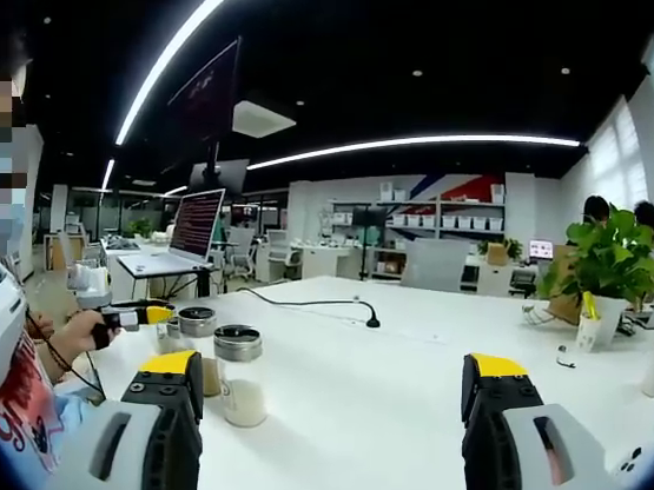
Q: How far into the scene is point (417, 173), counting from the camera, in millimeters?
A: 5219 mm
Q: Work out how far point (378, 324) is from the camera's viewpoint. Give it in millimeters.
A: 626 mm
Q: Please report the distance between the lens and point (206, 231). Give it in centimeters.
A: 74.9 cm
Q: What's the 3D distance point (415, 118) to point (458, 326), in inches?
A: 136.4 in
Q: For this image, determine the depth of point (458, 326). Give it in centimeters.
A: 60.5 cm
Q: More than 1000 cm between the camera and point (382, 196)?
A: Nope
